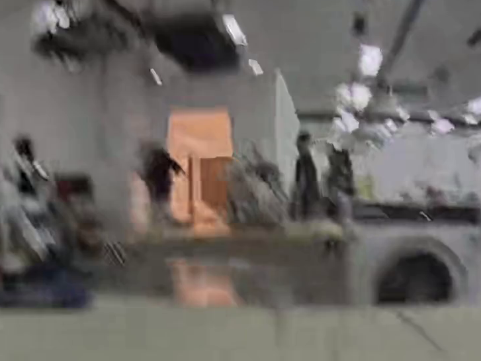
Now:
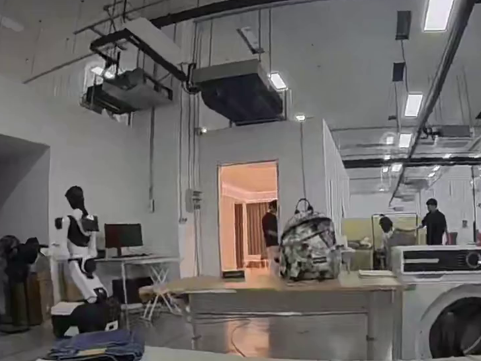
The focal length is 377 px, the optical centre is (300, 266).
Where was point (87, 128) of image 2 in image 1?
[38, 76]
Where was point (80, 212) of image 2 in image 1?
[29, 164]
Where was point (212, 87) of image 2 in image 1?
[166, 35]
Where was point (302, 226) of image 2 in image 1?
[251, 175]
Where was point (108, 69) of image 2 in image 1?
[61, 15]
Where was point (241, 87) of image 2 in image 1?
[197, 36]
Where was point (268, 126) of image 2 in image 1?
[222, 76]
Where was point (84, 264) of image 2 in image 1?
[34, 218]
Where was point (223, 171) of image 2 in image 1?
[175, 121]
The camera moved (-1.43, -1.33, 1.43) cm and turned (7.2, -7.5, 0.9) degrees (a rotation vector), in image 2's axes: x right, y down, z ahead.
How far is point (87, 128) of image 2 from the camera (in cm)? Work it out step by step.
In image 1: (38, 76)
Lens distortion: too large to triangulate
Depth ≈ 504.0 cm
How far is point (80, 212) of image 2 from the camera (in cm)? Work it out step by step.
In image 1: (29, 164)
Lens distortion: too large to triangulate
Depth ≈ 347.3 cm
